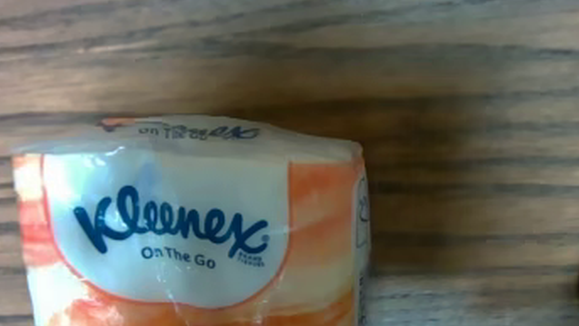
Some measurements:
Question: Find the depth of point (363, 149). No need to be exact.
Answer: 10 centimeters

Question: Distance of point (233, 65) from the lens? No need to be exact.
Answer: 11 centimeters

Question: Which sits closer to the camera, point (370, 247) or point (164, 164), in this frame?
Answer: point (164, 164)

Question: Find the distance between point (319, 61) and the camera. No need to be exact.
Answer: 10 centimeters

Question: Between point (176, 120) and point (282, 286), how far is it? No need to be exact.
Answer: 4 centimeters

